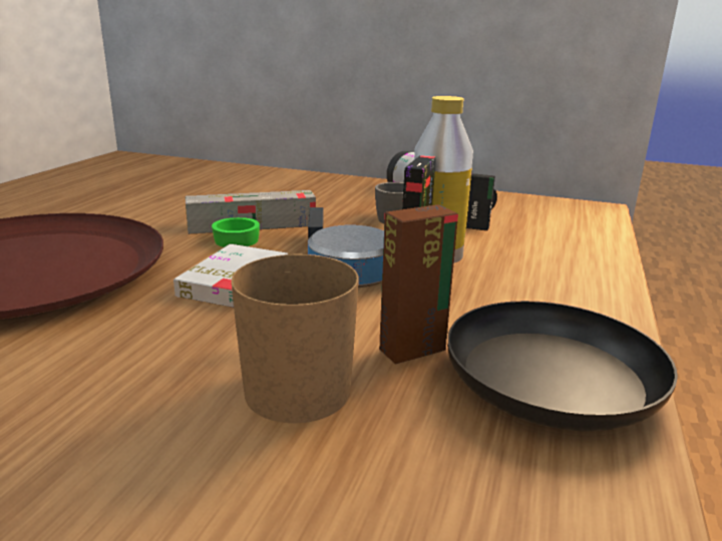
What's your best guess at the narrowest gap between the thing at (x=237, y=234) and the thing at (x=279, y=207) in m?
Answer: 0.006 m
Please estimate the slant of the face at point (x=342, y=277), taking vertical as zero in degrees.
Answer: 2 deg
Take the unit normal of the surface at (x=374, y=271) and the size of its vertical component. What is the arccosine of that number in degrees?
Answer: 90 deg
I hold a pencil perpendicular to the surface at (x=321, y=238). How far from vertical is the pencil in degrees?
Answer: 0 deg
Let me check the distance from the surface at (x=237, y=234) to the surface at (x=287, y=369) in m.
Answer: 0.310 m
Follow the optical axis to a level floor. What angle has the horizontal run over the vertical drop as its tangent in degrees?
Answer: 67 deg
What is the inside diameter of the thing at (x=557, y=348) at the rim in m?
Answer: 0.146 m
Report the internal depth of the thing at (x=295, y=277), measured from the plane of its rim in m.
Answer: 0.077 m
